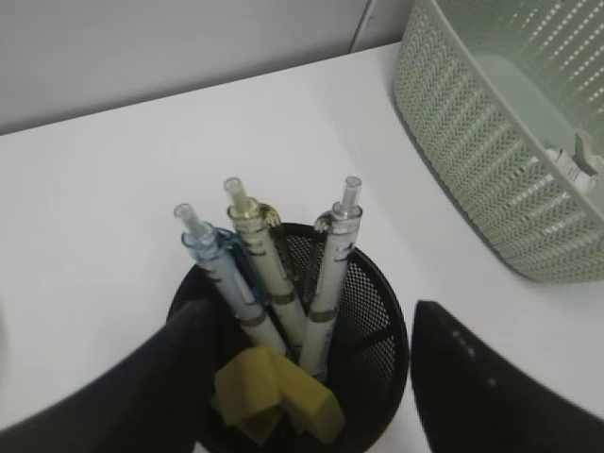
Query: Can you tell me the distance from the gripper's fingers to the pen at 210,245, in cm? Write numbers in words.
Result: four centimetres
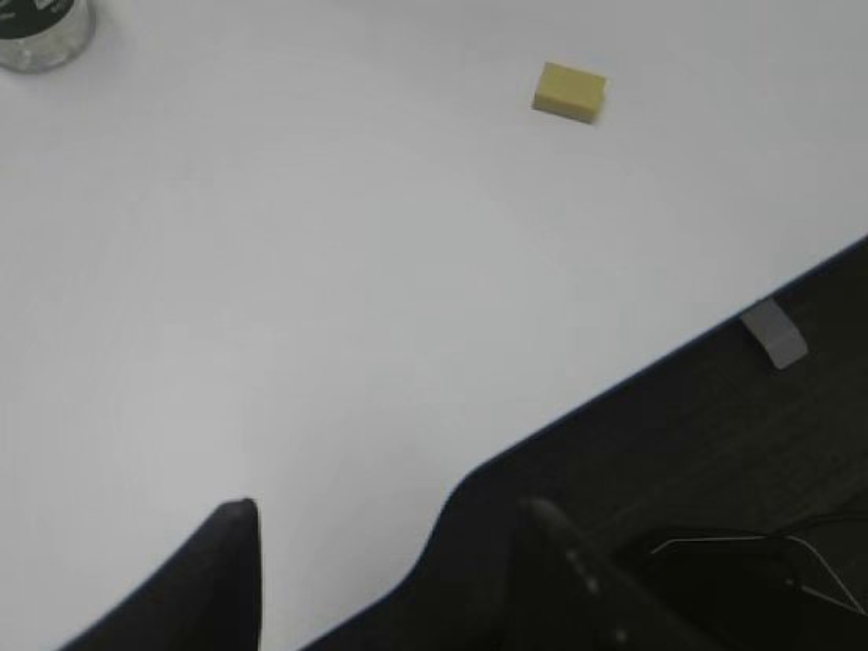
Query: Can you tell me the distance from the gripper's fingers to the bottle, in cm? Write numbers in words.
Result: thirty-five centimetres
